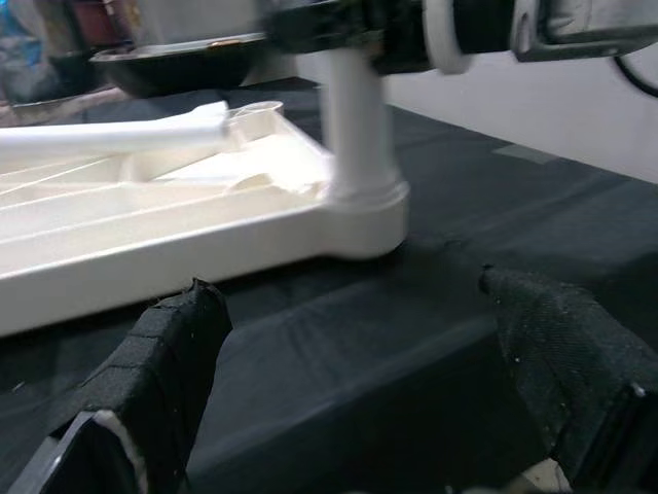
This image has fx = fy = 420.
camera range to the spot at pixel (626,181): 37.4 centimetres
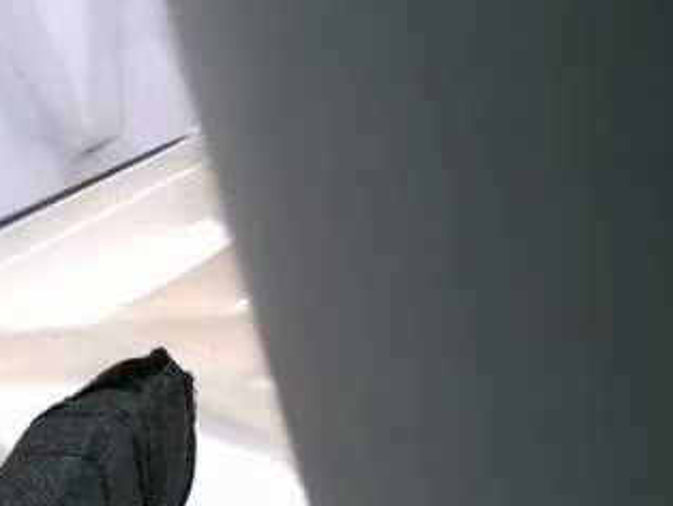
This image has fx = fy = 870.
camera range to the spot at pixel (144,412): 9.0 centimetres
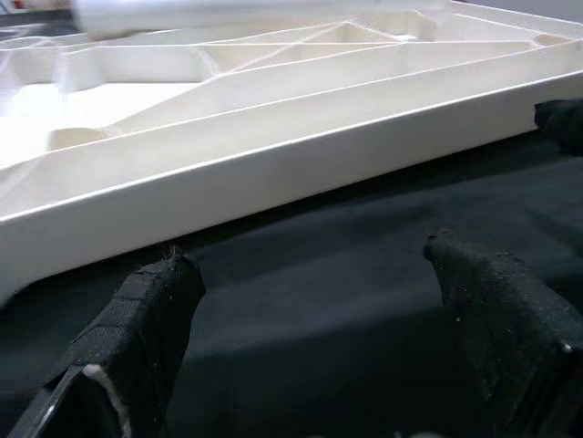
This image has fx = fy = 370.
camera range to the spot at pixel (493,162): 21.5 centimetres
